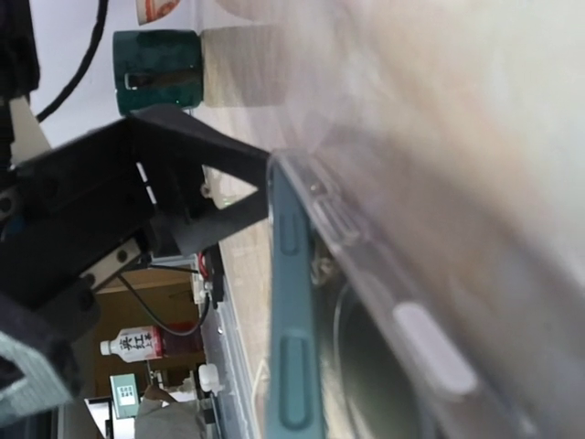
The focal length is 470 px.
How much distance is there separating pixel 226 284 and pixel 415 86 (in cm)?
36.8

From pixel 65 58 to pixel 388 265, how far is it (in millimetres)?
603

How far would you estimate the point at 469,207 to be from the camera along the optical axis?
71mm

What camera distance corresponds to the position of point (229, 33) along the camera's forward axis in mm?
270

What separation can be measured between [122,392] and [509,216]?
3871mm

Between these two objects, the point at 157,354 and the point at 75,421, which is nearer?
the point at 157,354

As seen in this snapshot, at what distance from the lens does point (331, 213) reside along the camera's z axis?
0.11 meters

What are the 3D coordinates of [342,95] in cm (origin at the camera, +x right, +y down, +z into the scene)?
(1.4, -3.2, 11.6)

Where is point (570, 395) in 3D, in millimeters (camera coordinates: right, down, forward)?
(36, 23, 52)

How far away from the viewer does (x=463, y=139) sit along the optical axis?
0.07 m

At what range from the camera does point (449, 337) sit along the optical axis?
7.6 cm

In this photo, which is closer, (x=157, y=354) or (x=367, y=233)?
(x=367, y=233)

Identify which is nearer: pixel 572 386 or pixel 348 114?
pixel 572 386

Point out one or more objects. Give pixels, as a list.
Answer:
- case wall [393, 303]

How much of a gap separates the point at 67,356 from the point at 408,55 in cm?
9.1

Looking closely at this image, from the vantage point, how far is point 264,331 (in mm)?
264

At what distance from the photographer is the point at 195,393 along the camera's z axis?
3.06 metres

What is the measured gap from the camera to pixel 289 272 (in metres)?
0.09
